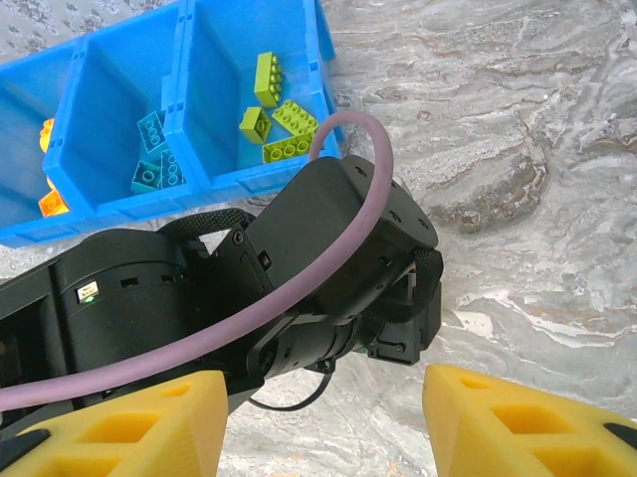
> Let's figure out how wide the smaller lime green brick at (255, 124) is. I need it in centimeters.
3.5 centimeters.
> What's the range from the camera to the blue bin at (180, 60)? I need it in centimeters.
41.6 centimeters.
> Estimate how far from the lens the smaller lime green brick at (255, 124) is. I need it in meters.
0.457 meters.
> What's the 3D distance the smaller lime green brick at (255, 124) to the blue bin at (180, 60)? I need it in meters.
0.103 meters.
